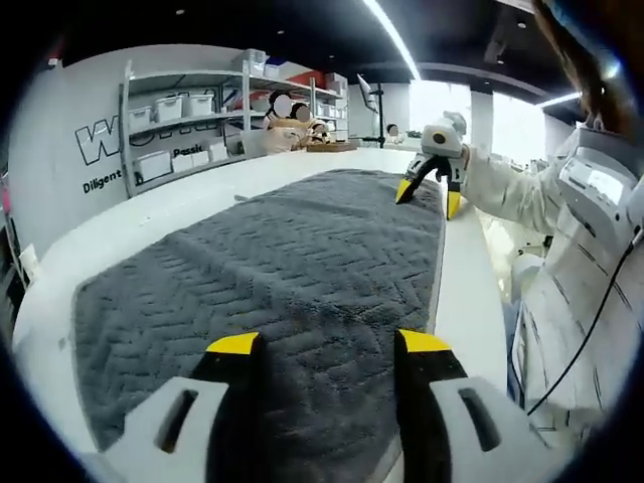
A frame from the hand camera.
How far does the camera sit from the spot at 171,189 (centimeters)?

63.5

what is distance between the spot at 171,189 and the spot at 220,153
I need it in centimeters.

204.9

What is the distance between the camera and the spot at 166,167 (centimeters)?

172.0

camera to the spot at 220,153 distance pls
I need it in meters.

2.304

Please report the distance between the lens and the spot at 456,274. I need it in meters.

0.176

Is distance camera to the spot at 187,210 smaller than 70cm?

yes

